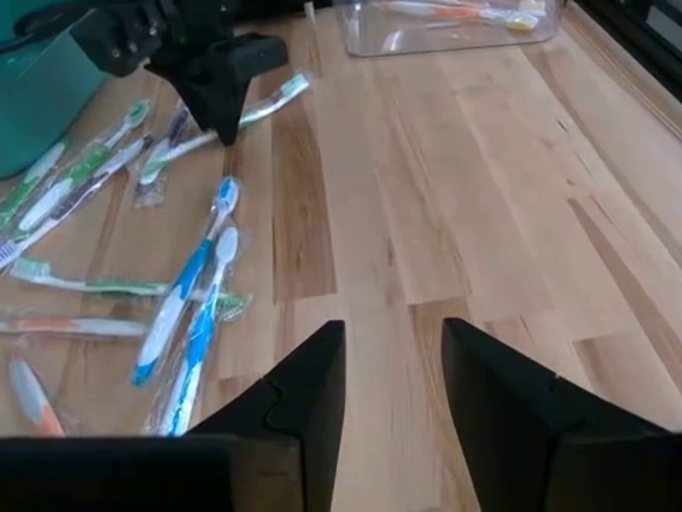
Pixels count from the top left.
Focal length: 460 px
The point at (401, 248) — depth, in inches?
About 12.9 in
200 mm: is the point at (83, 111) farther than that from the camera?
Yes
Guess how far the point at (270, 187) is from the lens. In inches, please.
About 15.3 in
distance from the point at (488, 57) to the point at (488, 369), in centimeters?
About 47.4 cm
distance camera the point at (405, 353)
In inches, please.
About 10.9 in
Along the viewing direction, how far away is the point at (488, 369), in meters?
About 0.076 m
